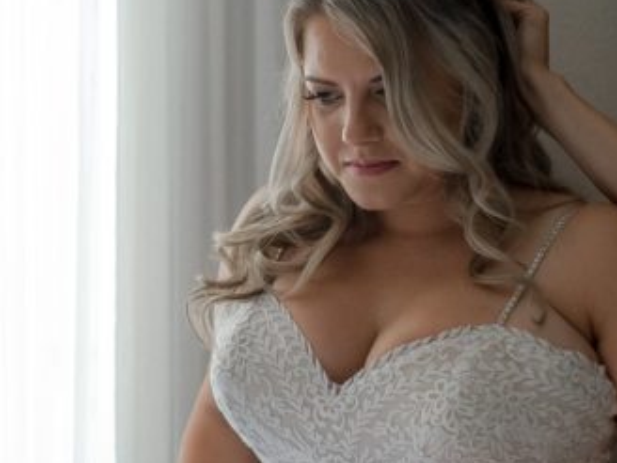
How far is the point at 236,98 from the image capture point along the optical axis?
7.53 feet

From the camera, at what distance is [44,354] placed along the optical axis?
92.1 inches

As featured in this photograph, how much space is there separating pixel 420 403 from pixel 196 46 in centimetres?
87

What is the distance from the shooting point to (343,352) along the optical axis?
5.58ft

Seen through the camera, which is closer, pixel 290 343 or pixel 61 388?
pixel 290 343

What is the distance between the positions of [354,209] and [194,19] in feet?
1.93

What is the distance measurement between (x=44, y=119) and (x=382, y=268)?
2.59ft

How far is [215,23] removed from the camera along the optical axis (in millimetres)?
2268

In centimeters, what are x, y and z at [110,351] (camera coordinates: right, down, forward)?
(-31, 19, 234)

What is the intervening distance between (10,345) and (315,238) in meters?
0.71

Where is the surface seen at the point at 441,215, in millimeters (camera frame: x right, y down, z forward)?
(147, -17, 1751)

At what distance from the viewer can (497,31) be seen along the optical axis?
1.69 metres

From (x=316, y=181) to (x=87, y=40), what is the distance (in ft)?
2.02

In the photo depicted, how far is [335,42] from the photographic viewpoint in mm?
1642

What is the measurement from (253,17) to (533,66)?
2.25ft

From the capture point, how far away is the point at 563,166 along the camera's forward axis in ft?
7.39

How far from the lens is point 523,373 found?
1.58m

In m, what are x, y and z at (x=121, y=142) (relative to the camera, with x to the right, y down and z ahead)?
(-0.28, -0.14, 2.26)

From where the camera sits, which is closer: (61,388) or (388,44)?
(388,44)

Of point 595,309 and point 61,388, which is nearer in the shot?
point 595,309

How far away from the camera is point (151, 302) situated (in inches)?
89.7
